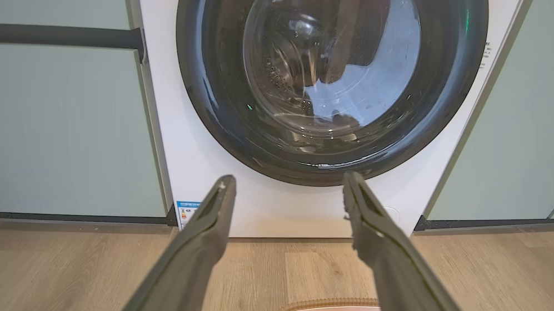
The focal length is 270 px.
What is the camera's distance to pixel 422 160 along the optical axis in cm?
57.0

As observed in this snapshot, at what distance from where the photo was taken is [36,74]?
0.465m

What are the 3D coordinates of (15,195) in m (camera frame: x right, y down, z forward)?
(-0.583, 0.090, 0.624)

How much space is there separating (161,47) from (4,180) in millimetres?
487

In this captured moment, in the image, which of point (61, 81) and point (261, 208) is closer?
point (61, 81)

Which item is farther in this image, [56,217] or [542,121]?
[56,217]

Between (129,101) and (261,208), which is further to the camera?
(261,208)

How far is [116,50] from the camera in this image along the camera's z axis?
445mm

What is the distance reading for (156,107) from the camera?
503 millimetres

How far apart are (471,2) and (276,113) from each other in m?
0.357

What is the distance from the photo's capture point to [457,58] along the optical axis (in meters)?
0.417

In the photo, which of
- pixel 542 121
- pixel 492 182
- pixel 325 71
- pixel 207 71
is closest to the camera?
pixel 207 71

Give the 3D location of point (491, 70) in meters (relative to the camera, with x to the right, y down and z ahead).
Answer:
(0.409, -0.163, 0.478)

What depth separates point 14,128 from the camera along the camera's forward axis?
52.4 centimetres

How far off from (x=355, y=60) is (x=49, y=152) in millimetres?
617

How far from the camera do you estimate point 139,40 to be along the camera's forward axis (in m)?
0.436

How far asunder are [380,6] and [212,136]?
356 millimetres

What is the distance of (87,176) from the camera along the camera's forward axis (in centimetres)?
59.5

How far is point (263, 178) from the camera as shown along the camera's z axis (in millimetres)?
585

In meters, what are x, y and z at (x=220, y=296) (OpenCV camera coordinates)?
(-0.121, 0.305, 0.600)

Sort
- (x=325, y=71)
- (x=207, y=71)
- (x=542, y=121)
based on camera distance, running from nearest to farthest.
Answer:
(x=207, y=71), (x=325, y=71), (x=542, y=121)

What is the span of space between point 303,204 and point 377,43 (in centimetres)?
37.6

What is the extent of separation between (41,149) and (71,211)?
6.91 inches
